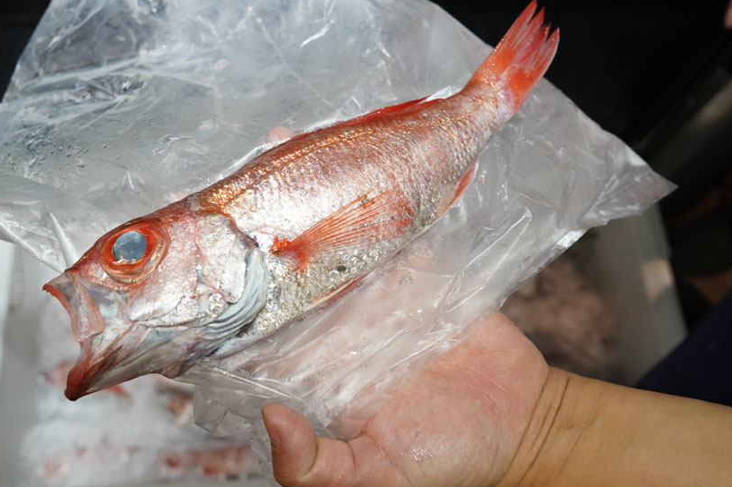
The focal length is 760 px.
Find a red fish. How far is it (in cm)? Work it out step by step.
Location: (285, 225)
Opposite edges: (67, 377), (555, 50)
Span in pixels = √((555 − 67)² + (377 − 50)²) = 587 px
Actual span ≈ 26.1 cm
Distance from the camera = focal length × actual span ÷ span in pixels = 760 × 26.1 ÷ 587 = 33.8 cm
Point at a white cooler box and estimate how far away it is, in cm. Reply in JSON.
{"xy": [136, 467], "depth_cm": 57.8}
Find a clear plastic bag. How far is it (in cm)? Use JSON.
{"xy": [211, 103], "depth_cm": 42.1}
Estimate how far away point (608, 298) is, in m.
0.65
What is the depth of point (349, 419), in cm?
37.1
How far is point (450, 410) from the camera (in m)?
0.36
